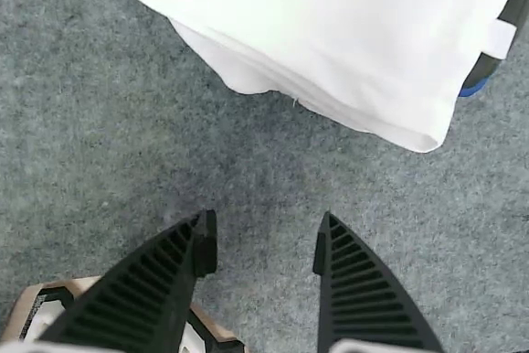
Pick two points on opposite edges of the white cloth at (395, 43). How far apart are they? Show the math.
True size ≈ 13.2 cm
Endpoints: (188, 43), (509, 43)
Size in pixels = 509 - 188 = 321 px
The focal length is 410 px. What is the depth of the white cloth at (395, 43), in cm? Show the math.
Depth = focal length * true size / size in pixels = 410 * 13.2 / 321 = 16.9 cm
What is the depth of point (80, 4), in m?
0.211
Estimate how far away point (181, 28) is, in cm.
16.9
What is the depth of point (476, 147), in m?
0.256
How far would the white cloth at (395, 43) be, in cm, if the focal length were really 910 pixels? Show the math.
Depth = focal length * true size / size in pixels = 910 * 13.2 / 321 = 37.4 cm
